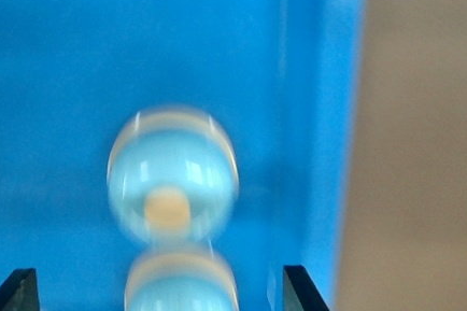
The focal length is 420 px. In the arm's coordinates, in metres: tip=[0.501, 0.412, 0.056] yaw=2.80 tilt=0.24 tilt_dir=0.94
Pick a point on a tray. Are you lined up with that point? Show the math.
Tray: pixel (11, 27)
Where the gripper would land: (166, 242)
Error right in the image ≈ -0.074 m
Error up in the image ≈ 0.089 m
Image right, in the arm's axes = (cos(yaw), sin(yaw)) = (cos(2.80), sin(2.80)) = (-0.942, 0.335)
Image up, in the arm's axes = (-sin(yaw), cos(yaw)) = (-0.335, -0.942)
Move = error right * image right + error up * image up = -0.074 * (-0.942, 0.335) + 0.089 * (-0.335, -0.942) = (0.040, -0.109) m
New position = tip + move = (0.501, 0.412) + (0.040, -0.109) = (0.541, 0.303) m
Length of the move = sqrt(0.040^2 + (-0.109)^2) = 0.116 m
Lined up (within 0.02 m)? 0.116 >= 0.02, so no
